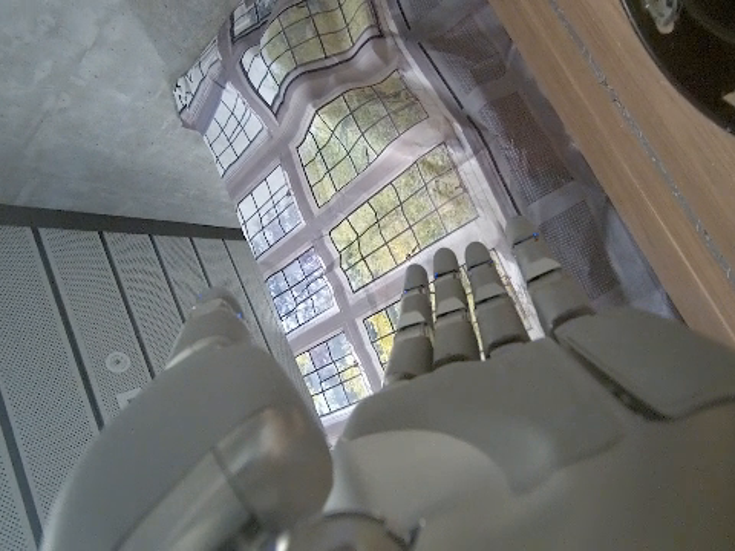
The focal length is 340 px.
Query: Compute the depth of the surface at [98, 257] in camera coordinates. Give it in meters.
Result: about 1.441 meters
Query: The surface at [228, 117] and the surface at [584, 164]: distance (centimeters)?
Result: about 95.2 centimeters
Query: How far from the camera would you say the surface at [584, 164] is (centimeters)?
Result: about 62.9 centimeters
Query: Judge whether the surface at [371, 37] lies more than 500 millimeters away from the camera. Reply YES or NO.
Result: YES
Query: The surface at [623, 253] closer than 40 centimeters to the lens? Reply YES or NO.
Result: NO
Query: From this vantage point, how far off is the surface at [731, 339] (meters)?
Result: about 0.418 meters
